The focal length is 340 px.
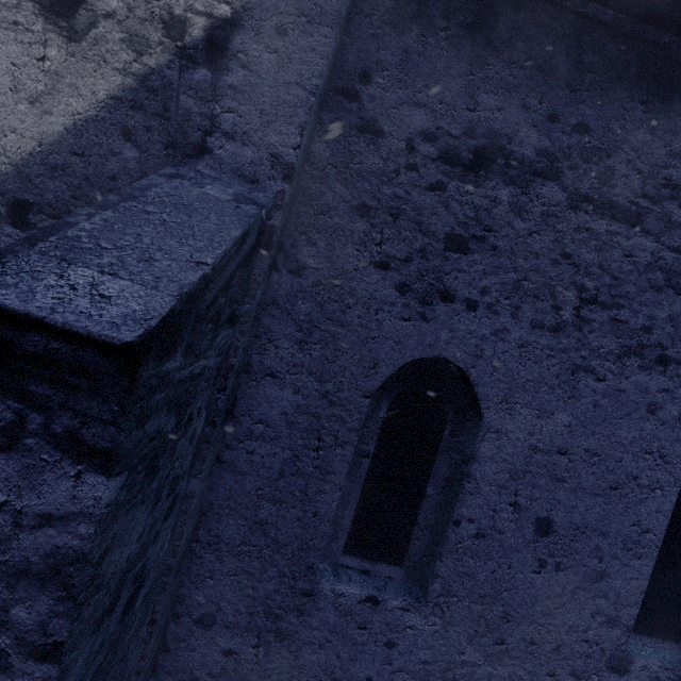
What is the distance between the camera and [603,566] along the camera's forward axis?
304 centimetres

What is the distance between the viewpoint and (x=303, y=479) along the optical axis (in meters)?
2.87

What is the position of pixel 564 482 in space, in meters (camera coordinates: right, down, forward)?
(1.96, 1.25, 2.98)

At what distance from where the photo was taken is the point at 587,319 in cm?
292

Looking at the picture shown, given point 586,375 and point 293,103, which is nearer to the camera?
point 293,103

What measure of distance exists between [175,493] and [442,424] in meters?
2.20

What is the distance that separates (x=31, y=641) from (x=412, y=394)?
2.64 meters

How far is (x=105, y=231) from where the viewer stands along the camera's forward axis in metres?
1.55

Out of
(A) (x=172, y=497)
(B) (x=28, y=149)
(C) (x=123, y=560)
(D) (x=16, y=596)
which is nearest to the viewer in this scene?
(D) (x=16, y=596)

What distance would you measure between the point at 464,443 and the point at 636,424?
4.88 feet

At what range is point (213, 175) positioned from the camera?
2.30 m

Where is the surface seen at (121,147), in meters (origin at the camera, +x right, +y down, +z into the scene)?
(-1.49, -1.32, 2.32)

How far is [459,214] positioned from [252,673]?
14.0ft

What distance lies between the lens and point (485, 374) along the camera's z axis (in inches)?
114

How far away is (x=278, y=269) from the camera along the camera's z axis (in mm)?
2771

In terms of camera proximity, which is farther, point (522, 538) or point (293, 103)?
point (522, 538)

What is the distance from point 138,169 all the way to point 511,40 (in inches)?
121

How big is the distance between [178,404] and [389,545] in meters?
2.45

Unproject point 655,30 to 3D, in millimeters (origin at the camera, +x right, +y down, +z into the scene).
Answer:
(2619, -2574, 2826)

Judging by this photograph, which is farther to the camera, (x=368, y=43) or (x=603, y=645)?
(x=603, y=645)

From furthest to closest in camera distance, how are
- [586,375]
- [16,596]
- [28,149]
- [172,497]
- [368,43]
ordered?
[586,375]
[368,43]
[28,149]
[172,497]
[16,596]

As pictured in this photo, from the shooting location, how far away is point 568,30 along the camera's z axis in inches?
110

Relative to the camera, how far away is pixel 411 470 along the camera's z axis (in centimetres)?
312
